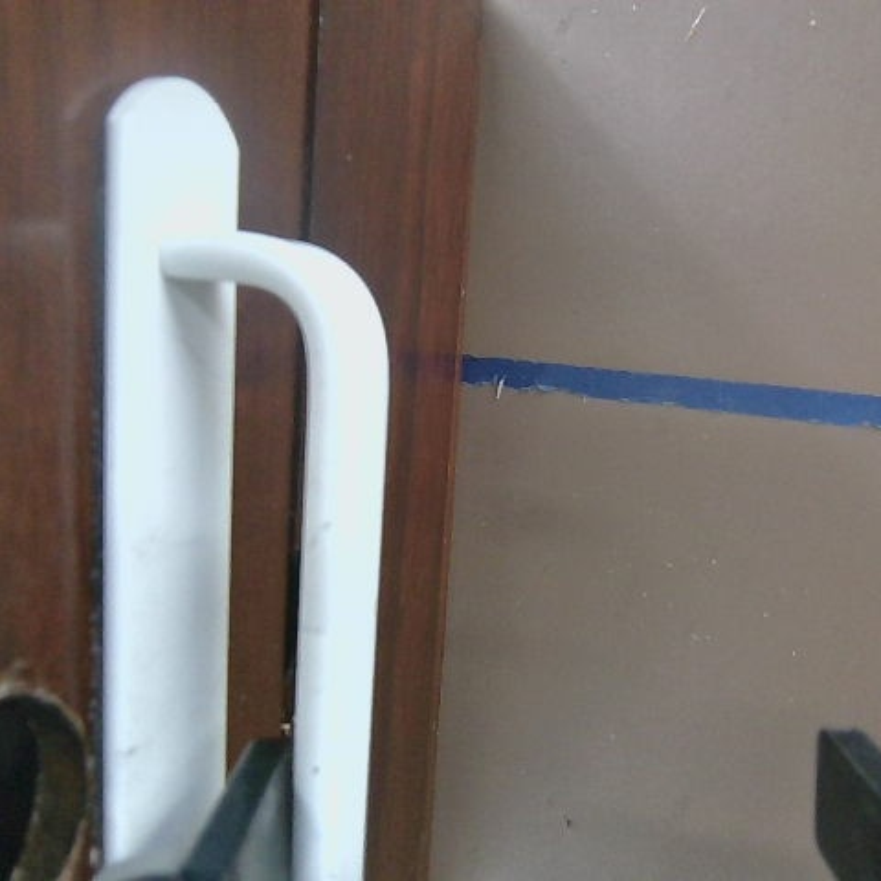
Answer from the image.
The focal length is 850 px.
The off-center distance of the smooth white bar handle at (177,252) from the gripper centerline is 0.057 metres to the left.
